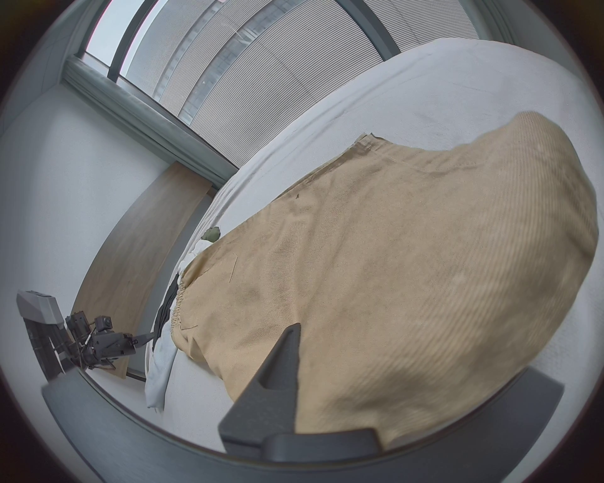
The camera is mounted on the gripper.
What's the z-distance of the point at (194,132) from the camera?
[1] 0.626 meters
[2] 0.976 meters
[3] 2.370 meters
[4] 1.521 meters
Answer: [2] 0.976 meters
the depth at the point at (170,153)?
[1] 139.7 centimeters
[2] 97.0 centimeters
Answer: [2] 97.0 centimeters
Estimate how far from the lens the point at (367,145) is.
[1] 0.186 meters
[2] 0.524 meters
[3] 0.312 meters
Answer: [1] 0.186 meters
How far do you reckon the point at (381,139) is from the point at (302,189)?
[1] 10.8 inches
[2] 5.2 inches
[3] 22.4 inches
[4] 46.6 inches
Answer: [2] 5.2 inches
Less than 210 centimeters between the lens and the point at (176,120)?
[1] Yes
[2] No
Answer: [1] Yes
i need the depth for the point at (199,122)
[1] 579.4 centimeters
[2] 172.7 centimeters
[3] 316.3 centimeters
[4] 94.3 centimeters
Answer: [4] 94.3 centimeters
